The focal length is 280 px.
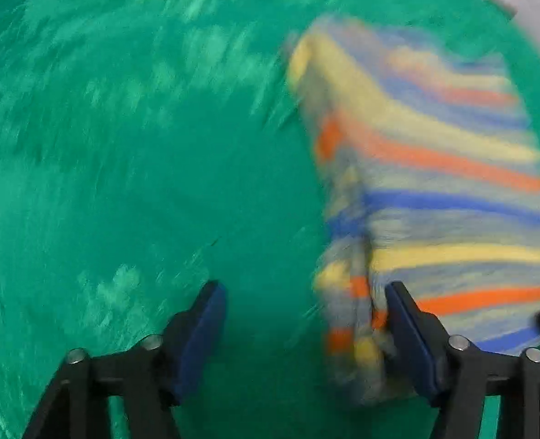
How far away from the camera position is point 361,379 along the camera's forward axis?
88 mm

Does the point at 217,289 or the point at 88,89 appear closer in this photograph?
the point at 217,289

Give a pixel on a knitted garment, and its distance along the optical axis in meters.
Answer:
(434,193), 0.113 meters

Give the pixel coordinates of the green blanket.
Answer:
(122,165)

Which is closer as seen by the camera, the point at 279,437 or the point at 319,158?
the point at 279,437

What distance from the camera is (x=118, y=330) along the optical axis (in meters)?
0.088

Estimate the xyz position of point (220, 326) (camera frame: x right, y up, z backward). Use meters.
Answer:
(-0.018, -0.038, -0.094)

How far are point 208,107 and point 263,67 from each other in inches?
1.75

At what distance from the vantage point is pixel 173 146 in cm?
11.9

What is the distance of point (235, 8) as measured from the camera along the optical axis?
174mm

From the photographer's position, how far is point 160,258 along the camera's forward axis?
0.100 metres

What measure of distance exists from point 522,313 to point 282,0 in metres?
0.279

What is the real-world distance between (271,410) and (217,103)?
136 mm

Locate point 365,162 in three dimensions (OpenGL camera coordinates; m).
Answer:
(0.041, 0.025, -0.115)

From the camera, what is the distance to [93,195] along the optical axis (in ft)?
0.347

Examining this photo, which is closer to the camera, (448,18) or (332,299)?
(332,299)

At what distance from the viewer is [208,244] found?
0.342ft

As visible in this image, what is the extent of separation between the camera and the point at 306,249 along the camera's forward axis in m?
0.108

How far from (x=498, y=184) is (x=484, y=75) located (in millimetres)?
125
